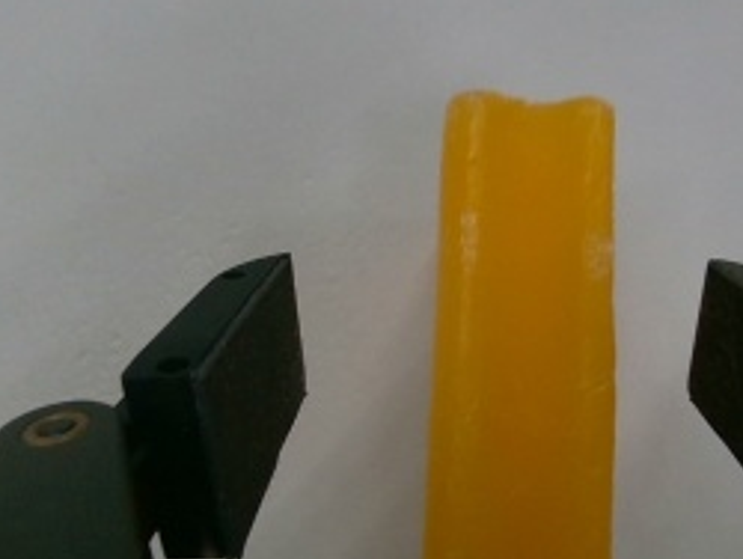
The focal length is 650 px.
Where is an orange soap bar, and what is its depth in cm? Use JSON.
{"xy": [521, 429], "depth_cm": 9.9}
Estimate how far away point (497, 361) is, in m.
0.10
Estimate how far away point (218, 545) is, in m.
0.08
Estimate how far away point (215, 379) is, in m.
0.08
